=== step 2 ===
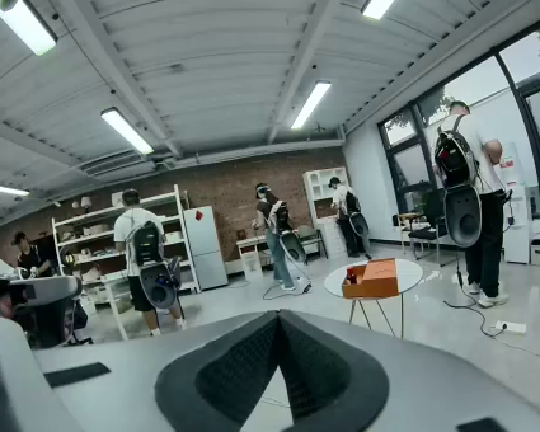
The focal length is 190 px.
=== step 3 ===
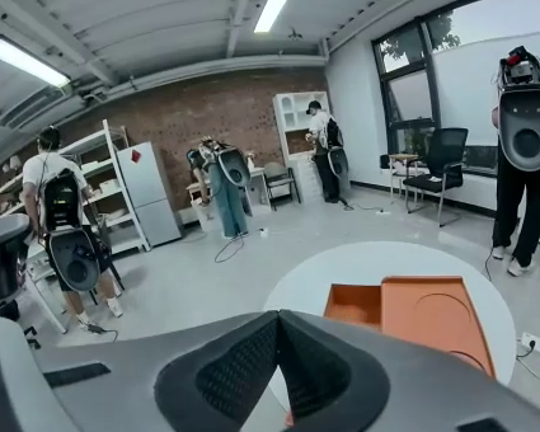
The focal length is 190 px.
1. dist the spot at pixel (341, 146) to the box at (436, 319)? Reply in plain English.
approx 3.05 meters
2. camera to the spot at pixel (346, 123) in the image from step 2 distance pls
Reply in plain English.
It's 4.28 meters away.
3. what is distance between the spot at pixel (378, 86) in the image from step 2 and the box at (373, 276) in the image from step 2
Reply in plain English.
It comes to 3.63 meters.
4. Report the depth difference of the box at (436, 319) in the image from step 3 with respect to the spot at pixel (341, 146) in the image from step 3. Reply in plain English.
Around -2.64 meters, I think.
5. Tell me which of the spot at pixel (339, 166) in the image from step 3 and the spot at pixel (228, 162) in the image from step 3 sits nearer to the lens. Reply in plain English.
Going with the spot at pixel (228, 162) in the image from step 3.
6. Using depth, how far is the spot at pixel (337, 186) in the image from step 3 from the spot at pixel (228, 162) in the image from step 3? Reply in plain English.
Just about 1.86 meters.
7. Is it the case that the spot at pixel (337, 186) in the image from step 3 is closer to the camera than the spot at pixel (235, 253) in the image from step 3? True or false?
False
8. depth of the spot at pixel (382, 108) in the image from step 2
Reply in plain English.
3.13 meters, roughly.
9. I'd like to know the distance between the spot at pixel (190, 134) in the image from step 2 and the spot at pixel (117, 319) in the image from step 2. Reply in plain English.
My estimate is 3.31 meters.
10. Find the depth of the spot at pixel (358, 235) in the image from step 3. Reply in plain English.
It's 1.92 meters away.
